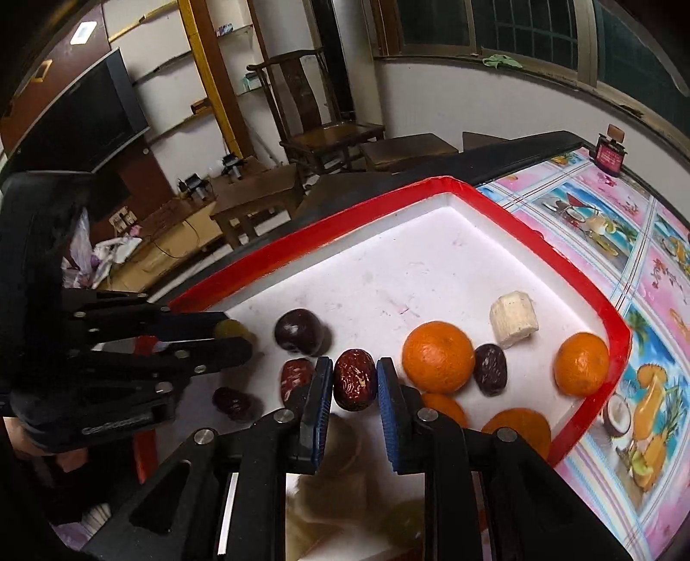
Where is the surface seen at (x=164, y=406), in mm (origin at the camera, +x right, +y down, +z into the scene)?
(-75, 44, 80)

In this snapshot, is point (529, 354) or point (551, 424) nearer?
point (551, 424)

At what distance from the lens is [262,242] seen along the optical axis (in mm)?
235

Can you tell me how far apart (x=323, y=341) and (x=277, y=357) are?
0.031m

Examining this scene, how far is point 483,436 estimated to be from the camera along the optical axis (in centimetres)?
7.0

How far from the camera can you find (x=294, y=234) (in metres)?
0.185

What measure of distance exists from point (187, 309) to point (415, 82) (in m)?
1.758

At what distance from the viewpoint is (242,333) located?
15.5 cm

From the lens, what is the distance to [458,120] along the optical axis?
46.04 inches

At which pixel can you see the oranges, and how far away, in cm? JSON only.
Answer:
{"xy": [438, 357], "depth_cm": 11.0}

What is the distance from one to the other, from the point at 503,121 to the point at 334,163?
90.9 cm

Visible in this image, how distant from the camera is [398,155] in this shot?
2.981ft

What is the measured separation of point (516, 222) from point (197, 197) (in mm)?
1686

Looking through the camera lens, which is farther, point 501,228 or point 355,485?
point 501,228

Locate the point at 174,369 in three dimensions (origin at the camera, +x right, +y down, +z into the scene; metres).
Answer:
(-0.080, 0.032, 0.097)

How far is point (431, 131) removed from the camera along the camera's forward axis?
54.46 inches

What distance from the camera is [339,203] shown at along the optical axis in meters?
0.254

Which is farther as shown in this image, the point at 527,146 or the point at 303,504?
the point at 527,146
